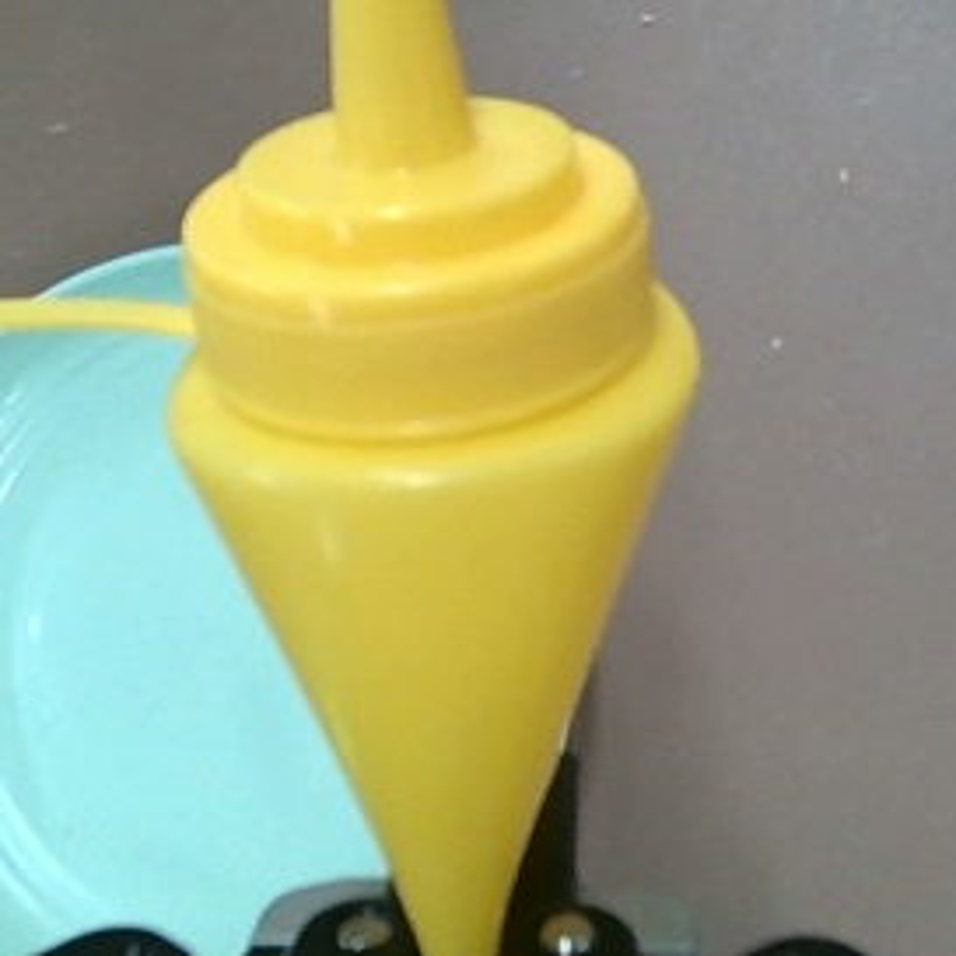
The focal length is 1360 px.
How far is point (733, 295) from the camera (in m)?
0.35
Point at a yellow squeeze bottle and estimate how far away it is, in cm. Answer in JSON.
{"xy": [435, 386], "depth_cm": 9.6}
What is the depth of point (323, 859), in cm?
33.9
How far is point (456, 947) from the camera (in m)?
0.12
